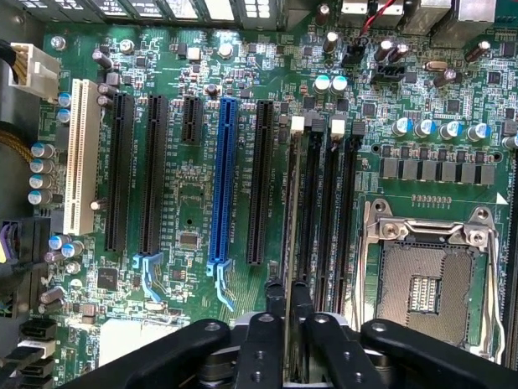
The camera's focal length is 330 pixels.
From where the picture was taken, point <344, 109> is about 186 millimeters away.
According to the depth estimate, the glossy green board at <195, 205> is 192 millimeters from the camera.
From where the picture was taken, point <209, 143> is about 192 millimeters away.
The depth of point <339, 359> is 83 millimeters.
